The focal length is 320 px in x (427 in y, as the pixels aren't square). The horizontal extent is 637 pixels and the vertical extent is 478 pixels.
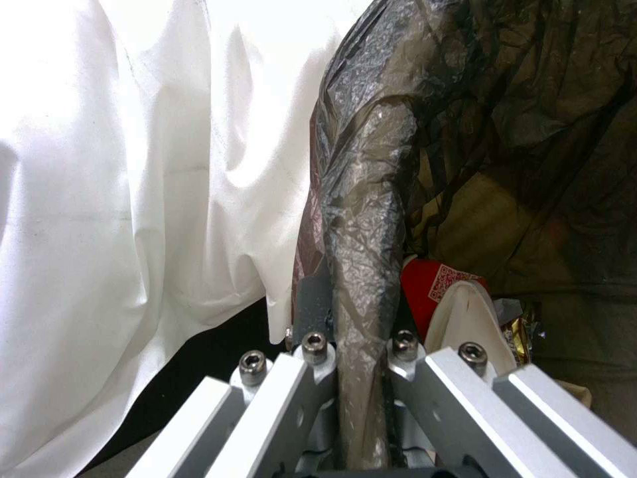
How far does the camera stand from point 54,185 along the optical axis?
0.721 ft

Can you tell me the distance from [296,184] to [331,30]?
0.301 ft

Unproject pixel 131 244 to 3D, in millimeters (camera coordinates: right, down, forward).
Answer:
(-149, 2, 259)

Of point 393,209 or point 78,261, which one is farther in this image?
point 78,261

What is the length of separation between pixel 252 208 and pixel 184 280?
10.8 centimetres

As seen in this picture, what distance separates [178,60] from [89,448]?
0.787 feet

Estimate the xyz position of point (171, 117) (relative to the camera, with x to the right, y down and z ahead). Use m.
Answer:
(-0.108, -0.069, 0.240)

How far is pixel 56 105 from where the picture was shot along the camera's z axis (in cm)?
21.9

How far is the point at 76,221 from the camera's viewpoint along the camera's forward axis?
23.1cm

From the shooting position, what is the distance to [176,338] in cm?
31.9

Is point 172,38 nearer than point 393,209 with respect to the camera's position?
No

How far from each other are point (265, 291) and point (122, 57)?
180 mm

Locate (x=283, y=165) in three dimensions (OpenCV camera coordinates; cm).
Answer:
(-2.6, -4.4, 24.8)

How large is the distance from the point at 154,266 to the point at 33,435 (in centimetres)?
12.0

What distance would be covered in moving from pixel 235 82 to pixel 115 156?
0.327ft

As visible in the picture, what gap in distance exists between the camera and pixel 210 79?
0.24 meters

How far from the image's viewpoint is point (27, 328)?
21.7 centimetres

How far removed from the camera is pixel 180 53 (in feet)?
0.76

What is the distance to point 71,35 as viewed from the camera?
0.22 metres

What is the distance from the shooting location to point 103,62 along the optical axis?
0.759ft
